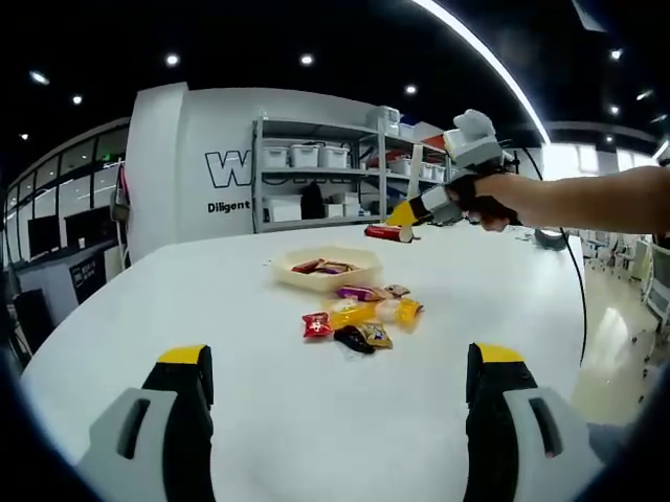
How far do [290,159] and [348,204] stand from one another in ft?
3.009

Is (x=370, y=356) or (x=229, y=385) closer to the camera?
(x=229, y=385)

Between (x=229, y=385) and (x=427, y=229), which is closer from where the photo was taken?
(x=229, y=385)

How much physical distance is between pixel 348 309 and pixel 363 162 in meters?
3.208

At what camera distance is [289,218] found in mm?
2292

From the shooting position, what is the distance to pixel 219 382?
5.80 inches

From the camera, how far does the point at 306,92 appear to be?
2614 millimetres

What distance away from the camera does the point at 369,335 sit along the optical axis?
0.214 metres

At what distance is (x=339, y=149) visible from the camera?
2.322 meters

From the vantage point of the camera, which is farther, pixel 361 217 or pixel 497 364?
pixel 361 217

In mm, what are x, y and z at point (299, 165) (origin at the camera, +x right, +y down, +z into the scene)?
(-414, -889, 2185)

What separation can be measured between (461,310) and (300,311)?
0.223m

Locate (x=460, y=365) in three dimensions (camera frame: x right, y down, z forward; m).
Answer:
(0.113, 0.108, 0.163)

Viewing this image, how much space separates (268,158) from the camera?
2057 mm

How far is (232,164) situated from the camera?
2.334m

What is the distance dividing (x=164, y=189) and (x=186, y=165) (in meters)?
0.442

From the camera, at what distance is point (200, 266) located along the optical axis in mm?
503

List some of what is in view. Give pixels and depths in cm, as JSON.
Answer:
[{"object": "white table", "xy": [262, 418], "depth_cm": 11.8}]
